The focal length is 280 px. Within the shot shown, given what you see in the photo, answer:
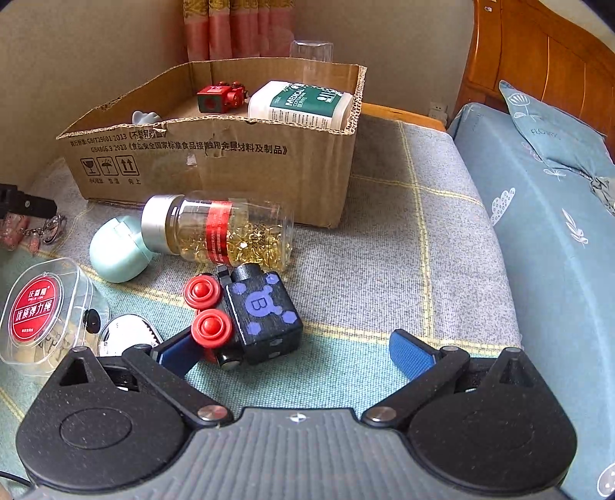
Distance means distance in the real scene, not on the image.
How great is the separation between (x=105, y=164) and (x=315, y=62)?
0.816 feet

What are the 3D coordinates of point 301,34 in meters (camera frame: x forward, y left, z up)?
(0.937, -0.017, 0.982)

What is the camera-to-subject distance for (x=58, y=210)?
22.0cm

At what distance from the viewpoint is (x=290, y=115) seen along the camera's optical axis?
0.217 metres

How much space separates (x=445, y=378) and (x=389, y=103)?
136.1 cm

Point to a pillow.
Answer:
(554, 130)

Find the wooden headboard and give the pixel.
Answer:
(538, 57)

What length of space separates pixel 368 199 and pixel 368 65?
114.5cm

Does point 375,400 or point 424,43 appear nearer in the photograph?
point 375,400

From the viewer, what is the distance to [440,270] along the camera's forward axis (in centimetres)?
18.4

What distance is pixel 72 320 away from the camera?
116 mm

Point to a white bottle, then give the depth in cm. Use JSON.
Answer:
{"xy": [303, 103], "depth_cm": 21.3}

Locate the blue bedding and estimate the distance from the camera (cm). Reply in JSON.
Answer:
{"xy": [538, 230], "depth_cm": 45.5}

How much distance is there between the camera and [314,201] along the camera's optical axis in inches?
7.04

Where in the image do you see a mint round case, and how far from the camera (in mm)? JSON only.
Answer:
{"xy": [115, 250], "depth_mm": 163}

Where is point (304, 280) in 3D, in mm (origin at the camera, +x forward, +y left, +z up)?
(178, -4, -10)

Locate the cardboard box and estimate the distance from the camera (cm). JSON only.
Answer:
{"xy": [215, 153], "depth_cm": 16.4}

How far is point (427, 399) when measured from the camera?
6.2cm

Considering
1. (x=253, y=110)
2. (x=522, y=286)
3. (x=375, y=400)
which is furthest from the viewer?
(x=522, y=286)

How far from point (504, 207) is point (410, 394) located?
0.772m

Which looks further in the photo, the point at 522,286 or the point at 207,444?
the point at 522,286

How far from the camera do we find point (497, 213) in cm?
63.8

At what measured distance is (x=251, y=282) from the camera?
0.450 feet
